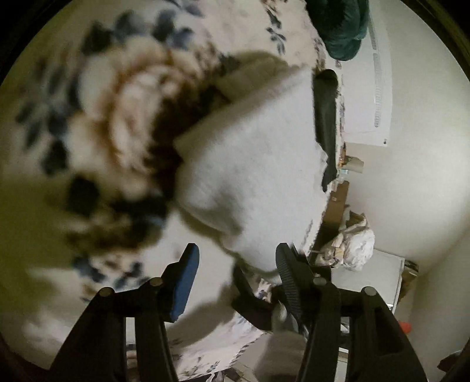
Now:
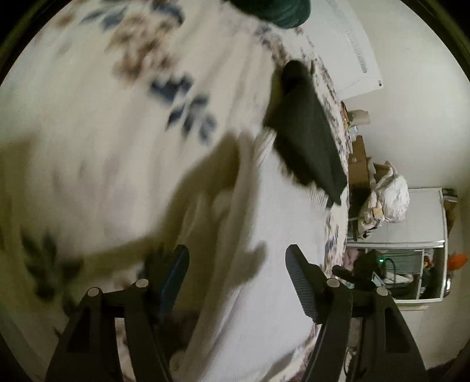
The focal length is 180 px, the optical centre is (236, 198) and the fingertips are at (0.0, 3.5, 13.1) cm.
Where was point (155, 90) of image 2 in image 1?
[268, 13]
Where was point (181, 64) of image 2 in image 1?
[280, 17]
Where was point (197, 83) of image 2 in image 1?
[283, 31]
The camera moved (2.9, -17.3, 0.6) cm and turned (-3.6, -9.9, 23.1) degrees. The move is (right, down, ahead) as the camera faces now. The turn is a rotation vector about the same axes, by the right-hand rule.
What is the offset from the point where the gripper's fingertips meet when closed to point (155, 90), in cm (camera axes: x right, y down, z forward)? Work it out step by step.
Match in image 1: (268, 13)
Lens distortion: too large to triangulate
Depth by eye: about 11.8 cm
Right of the camera: about -6.7 cm
Down from the camera: about -9.0 cm
Offset = (right, down, depth) - fingertips = (-6.7, -9.0, 11.8) - (0.0, 3.5, 13.1) = (-6.7, -12.5, -1.3) cm
Would closing now pinch that exact spot? no
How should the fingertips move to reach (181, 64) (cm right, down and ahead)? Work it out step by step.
Match in image 1: (280, 17)
Lens distortion: too large to triangulate
Depth by eye: about 13.5 cm
Right of the camera: about -5.4 cm
Down from the camera: about -13.3 cm
Offset = (right, down, depth) - fingertips = (-5.4, -13.3, 13.5) - (0.0, 3.5, 13.1) = (-5.4, -16.8, 0.4) cm
Would closing now pinch that exact spot? no
